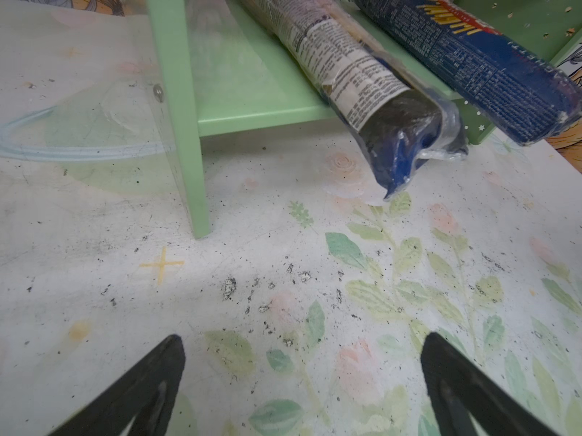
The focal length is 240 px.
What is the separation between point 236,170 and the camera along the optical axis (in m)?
0.290

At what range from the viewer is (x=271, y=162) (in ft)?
1.012

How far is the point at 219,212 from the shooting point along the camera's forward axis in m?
0.255

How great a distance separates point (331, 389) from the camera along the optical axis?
194 millimetres

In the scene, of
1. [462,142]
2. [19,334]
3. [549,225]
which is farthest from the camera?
[549,225]

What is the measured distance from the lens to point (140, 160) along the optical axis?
0.882 feet

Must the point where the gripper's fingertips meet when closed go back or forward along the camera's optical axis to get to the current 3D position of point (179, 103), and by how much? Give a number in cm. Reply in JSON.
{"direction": "forward", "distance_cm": 2.6}

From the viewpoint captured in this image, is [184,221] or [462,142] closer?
[462,142]

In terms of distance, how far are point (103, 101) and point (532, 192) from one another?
26.05 inches

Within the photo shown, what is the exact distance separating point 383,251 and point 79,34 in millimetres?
503

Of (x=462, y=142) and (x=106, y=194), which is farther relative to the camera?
(x=106, y=194)

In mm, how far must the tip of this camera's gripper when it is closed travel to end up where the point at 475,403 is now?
55

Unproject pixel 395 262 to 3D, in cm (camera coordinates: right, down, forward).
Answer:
(11.7, 4.6, 26.8)

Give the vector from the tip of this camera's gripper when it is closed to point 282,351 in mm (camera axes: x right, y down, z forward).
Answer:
(-11, 52, 105)

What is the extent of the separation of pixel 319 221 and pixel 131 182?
19.5 cm

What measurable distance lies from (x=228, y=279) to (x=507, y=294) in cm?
31.5

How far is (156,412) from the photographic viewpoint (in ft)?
0.274

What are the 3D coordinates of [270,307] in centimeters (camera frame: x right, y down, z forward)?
(-1.7, 7.3, 21.6)

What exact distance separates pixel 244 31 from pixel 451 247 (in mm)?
312

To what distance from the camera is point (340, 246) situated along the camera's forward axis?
0.264 meters

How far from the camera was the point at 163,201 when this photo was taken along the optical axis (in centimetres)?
24.9

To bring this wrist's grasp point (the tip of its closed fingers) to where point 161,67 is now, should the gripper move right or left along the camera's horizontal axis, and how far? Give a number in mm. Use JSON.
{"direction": "left", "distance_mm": 60}

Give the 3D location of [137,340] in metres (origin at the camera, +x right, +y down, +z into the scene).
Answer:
(-0.110, 0.083, 0.186)

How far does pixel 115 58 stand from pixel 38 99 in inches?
4.48

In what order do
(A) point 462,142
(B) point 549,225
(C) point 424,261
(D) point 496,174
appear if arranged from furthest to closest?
1. (D) point 496,174
2. (B) point 549,225
3. (C) point 424,261
4. (A) point 462,142

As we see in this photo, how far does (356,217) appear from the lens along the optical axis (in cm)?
29.0

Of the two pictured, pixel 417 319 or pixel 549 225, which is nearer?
pixel 417 319
